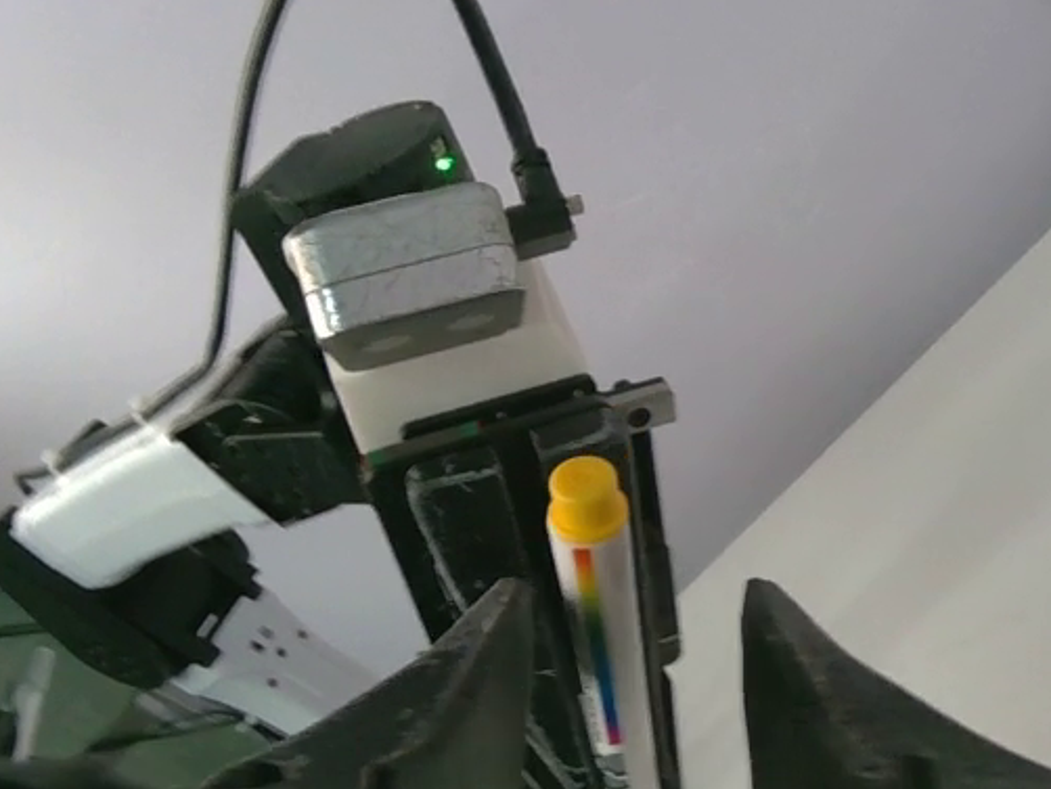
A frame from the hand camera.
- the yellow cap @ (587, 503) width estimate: 0.010 m
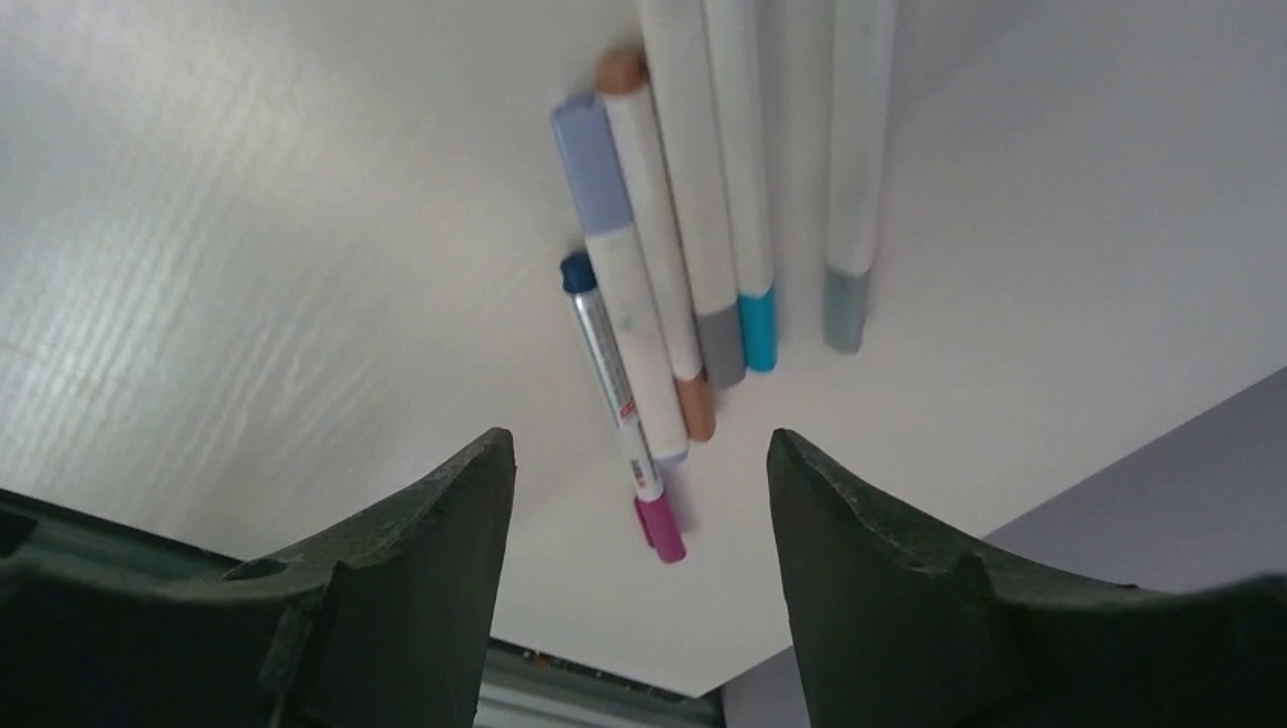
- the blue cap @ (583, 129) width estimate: 0.012 m
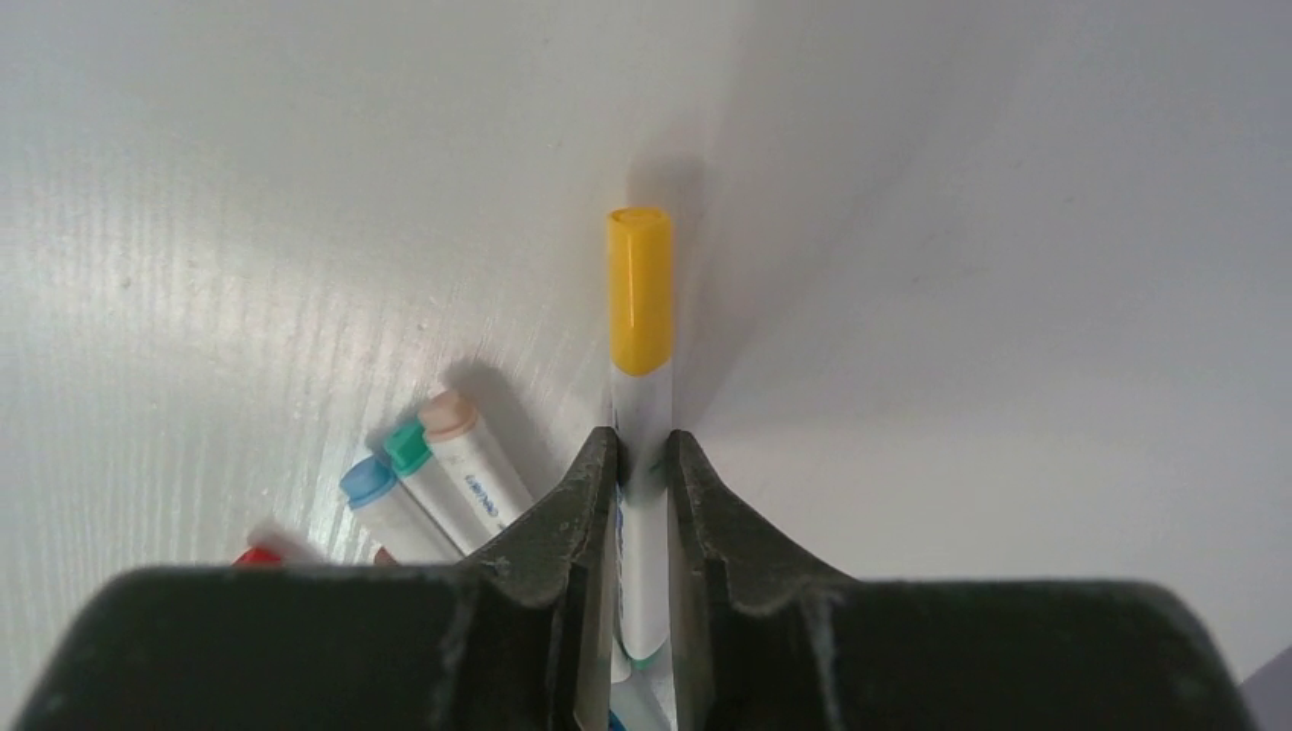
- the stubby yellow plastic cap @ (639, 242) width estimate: 0.012 m
